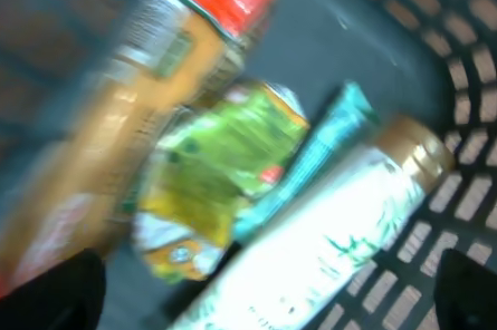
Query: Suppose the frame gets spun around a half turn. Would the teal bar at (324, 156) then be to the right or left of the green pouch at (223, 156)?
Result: Left
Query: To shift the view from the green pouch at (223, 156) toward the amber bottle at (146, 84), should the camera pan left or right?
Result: Left
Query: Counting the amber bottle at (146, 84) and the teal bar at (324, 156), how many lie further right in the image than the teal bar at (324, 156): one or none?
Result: None
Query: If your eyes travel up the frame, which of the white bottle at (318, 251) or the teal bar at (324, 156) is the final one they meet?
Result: The teal bar
